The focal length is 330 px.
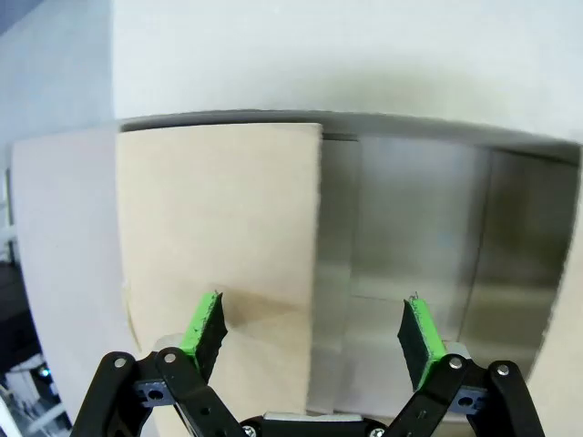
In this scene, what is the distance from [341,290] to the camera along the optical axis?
25.6cm

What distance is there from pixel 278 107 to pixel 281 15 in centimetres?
4.0

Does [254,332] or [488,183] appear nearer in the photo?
[254,332]

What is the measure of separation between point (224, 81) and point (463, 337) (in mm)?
251

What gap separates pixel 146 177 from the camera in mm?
158

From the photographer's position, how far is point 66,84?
0.323m

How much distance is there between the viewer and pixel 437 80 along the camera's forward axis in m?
0.111

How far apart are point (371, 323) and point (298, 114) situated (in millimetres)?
187

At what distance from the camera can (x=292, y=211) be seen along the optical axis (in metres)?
0.135

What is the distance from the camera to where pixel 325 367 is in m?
0.273

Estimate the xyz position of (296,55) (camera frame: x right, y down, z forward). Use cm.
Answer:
(0.2, -6.8, 12.2)

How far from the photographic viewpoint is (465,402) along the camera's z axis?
8.8 cm

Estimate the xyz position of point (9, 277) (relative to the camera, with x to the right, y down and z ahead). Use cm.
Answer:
(-165.4, 31.6, 140.8)

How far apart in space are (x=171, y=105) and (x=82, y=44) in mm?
316

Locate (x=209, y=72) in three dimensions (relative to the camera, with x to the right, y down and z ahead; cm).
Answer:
(-3.6, -6.7, 13.3)

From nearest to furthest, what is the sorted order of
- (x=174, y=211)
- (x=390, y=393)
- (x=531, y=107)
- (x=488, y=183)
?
(x=531, y=107)
(x=174, y=211)
(x=488, y=183)
(x=390, y=393)

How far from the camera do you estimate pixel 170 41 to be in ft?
0.437

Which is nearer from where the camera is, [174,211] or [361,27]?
[361,27]

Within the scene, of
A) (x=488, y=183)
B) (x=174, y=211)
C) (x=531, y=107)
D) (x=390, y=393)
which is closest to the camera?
(x=531, y=107)

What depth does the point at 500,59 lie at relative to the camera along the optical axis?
100 millimetres

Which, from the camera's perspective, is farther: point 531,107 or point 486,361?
point 486,361
